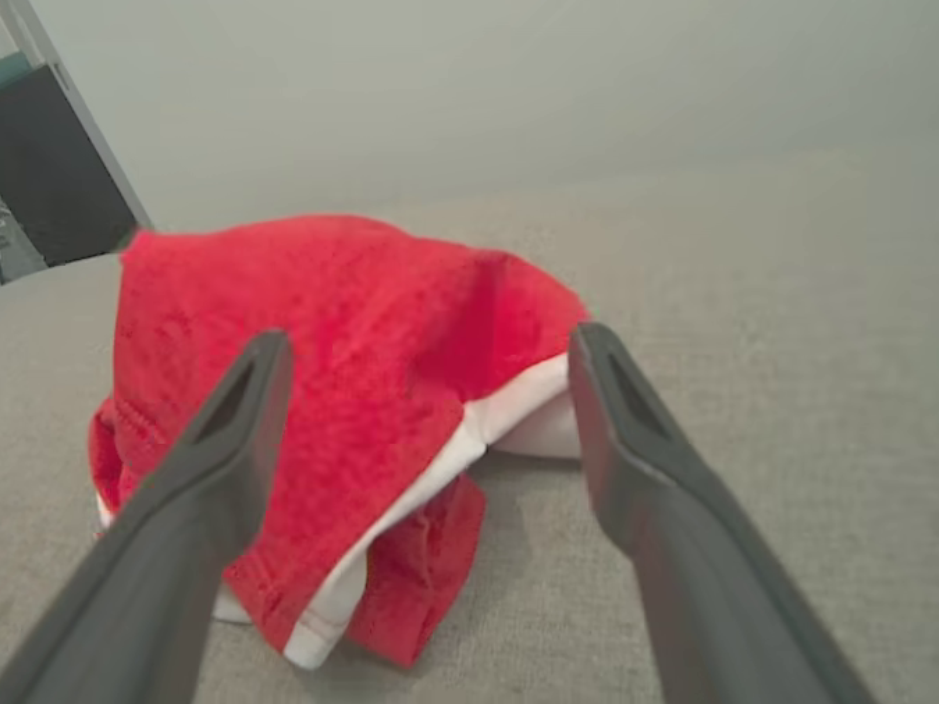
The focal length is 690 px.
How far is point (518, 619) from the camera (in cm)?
19.0
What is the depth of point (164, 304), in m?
0.20
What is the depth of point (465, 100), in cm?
72.5
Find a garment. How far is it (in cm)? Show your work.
Pixel: (424, 320)
Edges: (291, 658), (374, 221)
Apparent size = sqrt((374 - 291)^2 + (658 - 221)^2) = 445 px
Physical size ≈ 12.6 cm
Distance from the camera = focal length * physical size / apparent size = 690 * 12.6 / 445 = 19.5 cm
